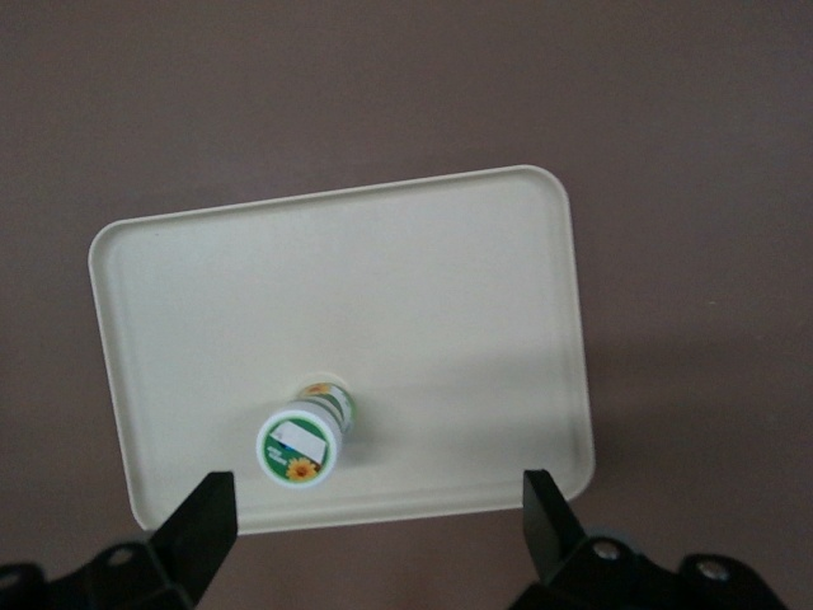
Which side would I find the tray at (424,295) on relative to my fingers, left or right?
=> right
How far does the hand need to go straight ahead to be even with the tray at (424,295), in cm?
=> 24.1
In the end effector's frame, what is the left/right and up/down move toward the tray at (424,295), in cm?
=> 1.8 right, then 3.1 up
